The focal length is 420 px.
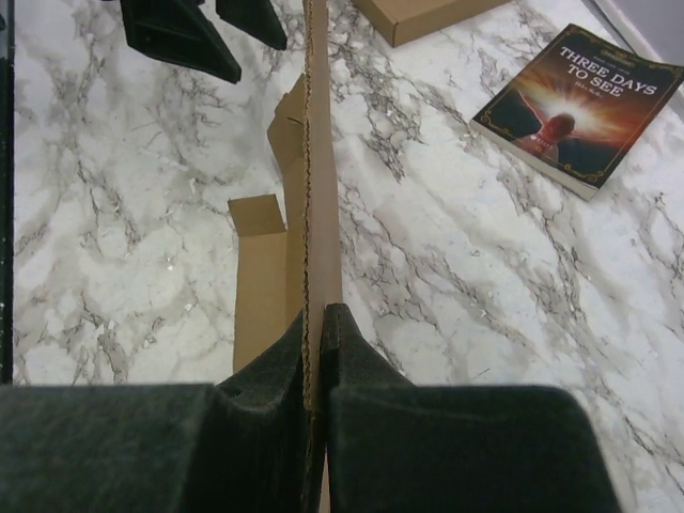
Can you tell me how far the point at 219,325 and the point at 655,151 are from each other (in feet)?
1.562

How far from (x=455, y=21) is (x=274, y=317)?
1.398 feet

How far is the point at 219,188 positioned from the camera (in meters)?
0.423

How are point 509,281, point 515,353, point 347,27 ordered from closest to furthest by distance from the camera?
point 515,353 → point 509,281 → point 347,27

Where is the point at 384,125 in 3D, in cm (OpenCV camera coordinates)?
(4.3, -14.4, 45.5)

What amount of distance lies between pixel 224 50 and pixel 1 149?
311mm

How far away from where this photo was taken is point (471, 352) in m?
0.354

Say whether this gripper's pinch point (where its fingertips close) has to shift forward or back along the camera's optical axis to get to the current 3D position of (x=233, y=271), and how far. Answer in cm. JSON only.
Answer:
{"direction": "forward", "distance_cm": 23.7}

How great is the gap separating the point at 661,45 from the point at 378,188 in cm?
39.7

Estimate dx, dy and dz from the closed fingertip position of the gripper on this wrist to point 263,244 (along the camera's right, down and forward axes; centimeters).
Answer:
(-6.8, -3.2, 24.4)

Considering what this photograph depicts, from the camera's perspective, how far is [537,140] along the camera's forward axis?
1.415 ft

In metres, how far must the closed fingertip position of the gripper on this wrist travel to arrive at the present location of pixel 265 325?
0.225

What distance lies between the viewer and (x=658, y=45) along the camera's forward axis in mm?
499

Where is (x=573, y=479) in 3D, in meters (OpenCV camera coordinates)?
(0.016, 0.016, 0.030)

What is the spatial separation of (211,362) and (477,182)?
11.99 inches

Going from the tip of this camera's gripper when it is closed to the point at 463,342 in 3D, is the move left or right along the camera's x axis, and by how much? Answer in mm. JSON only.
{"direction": "right", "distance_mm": 108}

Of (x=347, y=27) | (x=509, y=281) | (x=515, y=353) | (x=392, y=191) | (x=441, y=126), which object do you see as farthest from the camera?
(x=347, y=27)

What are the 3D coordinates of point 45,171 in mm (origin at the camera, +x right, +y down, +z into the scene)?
(-311, -91, 433)

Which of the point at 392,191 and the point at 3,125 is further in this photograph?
the point at 3,125

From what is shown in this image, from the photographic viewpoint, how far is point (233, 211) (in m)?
0.394

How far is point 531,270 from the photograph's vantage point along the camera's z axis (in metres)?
0.384

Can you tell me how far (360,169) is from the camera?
1.414 ft

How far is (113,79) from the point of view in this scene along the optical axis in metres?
0.486

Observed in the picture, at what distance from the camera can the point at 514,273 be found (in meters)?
0.384

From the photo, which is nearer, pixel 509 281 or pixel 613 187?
pixel 509 281

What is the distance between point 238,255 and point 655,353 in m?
0.373

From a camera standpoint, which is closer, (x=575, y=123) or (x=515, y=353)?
(x=515, y=353)
